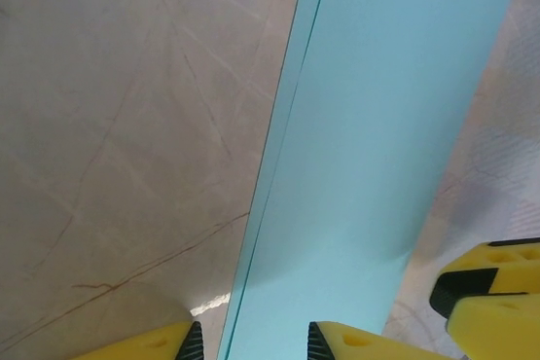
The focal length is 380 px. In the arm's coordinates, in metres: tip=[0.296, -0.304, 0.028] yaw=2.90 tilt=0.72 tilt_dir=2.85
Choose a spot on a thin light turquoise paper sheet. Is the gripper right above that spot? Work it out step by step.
Thin light turquoise paper sheet: pixel (400, 38)
Spot straight below the gripper: (228, 317)
Offset right in the picture ≈ 0.057 m
Offset up in the picture ≈ 0.065 m
Picture right, in the arm's axes = (cos(yaw), sin(yaw)) = (cos(2.90), sin(2.90)) = (-0.971, 0.239)
Picture up, in the arm's axes = (-sin(yaw), cos(yaw)) = (-0.239, -0.971)
Move = offset right × picture right + offset up × picture up = 0.057 × (-0.971, 0.239) + 0.065 × (-0.239, -0.971) = (-0.071, -0.049) m
Goal = tip + move = (0.296, -0.304) + (-0.071, -0.049) = (0.225, -0.353) m
Distance to move = √((-0.071)² + (-0.049)²) = 0.086 m
Lined up (within 0.02 m)? 0.086 ≥ 0.02, so no
